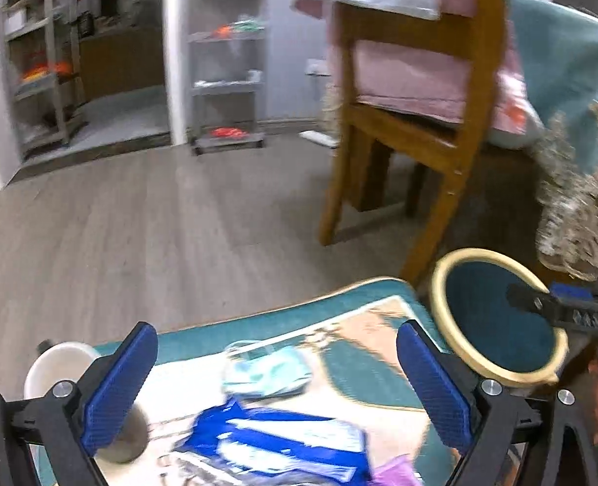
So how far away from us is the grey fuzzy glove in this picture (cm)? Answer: Not visible.
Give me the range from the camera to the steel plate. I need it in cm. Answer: Steel plate not visible.
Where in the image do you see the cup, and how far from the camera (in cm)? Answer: (59, 367), 17.8 cm
